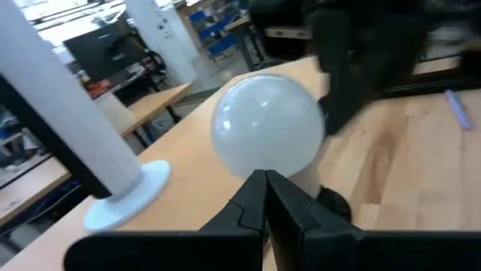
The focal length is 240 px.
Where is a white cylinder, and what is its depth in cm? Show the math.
Position in the image: (34, 71)
Edges: (39, 115), (78, 84)
Span in pixels = sqrt((78 - 39)**2 + (115 - 84)**2) = 50 px
Physical span ~ 11.8 cm
Depth = focal length * physical span / span in pixels = 240 * 11.8 / 50 = 56.6 cm
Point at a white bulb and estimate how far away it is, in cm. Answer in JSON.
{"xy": [267, 117], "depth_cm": 12.3}
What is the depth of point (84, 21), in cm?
384.1
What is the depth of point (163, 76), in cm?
260.1
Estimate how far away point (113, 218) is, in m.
0.647
